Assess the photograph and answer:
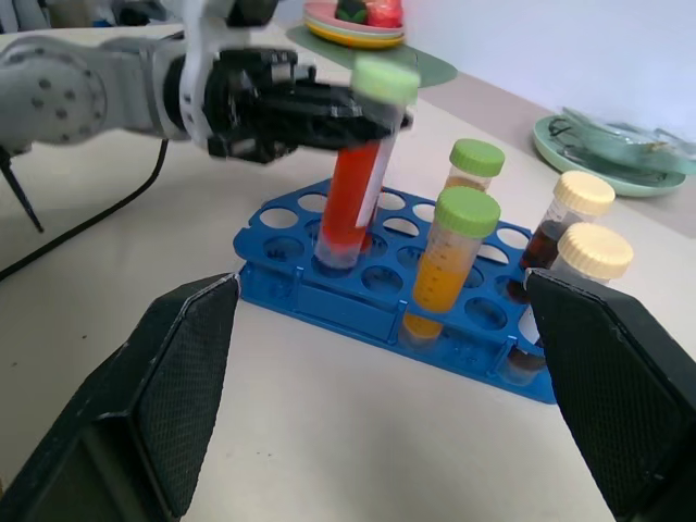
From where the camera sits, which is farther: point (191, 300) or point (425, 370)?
point (425, 370)

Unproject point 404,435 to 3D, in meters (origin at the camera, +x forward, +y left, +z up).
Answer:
(0.245, -0.035, -0.101)

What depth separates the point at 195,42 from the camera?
231 mm

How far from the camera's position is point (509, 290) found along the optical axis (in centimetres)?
30.0

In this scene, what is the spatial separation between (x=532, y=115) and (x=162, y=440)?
2.406ft

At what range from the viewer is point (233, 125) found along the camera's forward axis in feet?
0.798

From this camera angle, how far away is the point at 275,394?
0.829 feet

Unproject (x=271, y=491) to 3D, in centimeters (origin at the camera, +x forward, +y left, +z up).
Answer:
(21.2, 3.6, -11.6)

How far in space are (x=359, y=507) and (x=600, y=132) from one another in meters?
0.517

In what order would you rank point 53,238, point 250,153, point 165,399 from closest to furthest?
point 165,399 < point 250,153 < point 53,238

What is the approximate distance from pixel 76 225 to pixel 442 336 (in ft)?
0.950

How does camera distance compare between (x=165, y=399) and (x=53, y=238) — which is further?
(x=53, y=238)

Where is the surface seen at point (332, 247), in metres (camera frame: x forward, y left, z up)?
(0.271, 0.007, 0.008)

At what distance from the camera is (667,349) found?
64mm

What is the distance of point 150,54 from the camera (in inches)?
9.94

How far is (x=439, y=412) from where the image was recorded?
26.0 cm

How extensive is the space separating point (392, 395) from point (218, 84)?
20.7cm

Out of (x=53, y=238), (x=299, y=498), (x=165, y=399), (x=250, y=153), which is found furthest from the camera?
(x=53, y=238)

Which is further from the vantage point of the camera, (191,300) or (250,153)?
(250,153)

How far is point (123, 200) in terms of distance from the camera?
357 millimetres

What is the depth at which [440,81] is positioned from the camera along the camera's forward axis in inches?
28.99

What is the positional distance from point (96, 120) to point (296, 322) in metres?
0.178

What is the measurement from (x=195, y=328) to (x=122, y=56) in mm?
244
